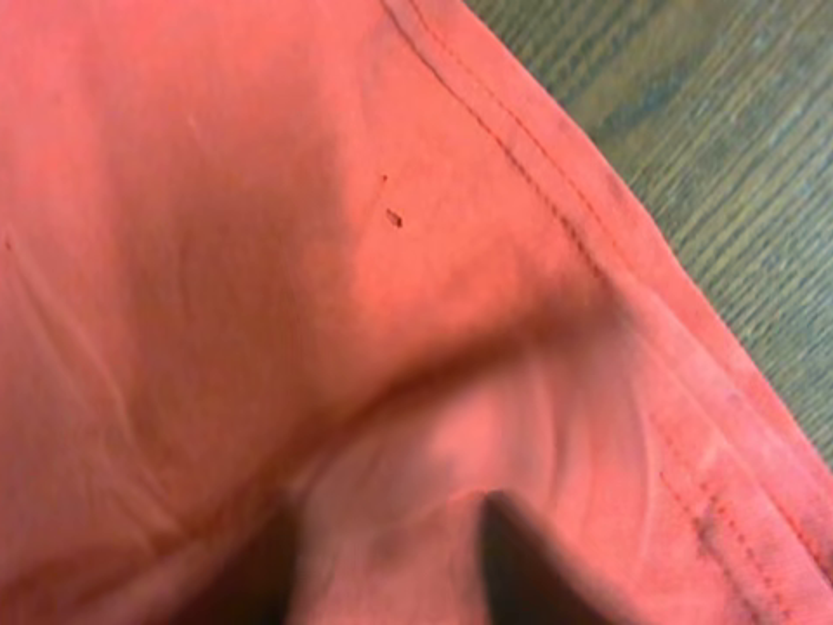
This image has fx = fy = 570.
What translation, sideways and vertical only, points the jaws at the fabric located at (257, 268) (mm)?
left 37; up 15
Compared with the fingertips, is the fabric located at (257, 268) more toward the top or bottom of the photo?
top
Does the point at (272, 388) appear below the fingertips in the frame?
no
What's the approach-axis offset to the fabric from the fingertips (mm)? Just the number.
80
